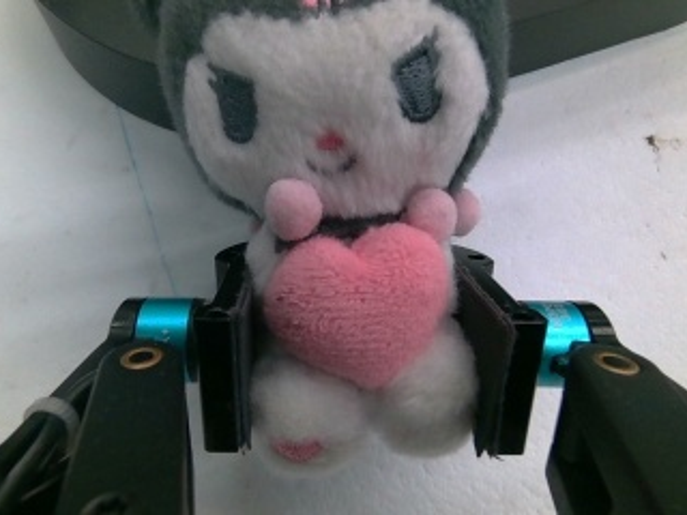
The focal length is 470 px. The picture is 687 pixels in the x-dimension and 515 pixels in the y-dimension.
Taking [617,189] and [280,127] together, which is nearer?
[280,127]

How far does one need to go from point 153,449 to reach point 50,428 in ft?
0.067

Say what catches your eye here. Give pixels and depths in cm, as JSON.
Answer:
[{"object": "plush toy", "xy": [338, 202], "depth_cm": 6.7}]

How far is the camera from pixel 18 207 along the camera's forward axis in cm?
13.1

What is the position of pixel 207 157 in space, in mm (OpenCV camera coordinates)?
(-20, -14, 65)

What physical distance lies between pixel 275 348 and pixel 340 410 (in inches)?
0.55

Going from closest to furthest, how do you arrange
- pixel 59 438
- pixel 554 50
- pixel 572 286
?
pixel 59 438, pixel 572 286, pixel 554 50

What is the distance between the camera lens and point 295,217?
6.4 centimetres

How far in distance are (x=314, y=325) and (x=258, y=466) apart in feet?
0.231

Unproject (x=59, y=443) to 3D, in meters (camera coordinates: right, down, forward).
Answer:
(-0.038, 0.025, 0.059)

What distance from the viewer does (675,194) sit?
0.167 meters

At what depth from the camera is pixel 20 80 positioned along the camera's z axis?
14.5cm

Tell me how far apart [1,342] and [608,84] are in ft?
0.717

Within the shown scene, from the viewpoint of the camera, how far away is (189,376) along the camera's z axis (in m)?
0.076

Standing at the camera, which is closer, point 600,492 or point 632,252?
point 600,492

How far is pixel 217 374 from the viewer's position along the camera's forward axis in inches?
2.83

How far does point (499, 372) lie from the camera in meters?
0.074

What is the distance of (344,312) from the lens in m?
0.064
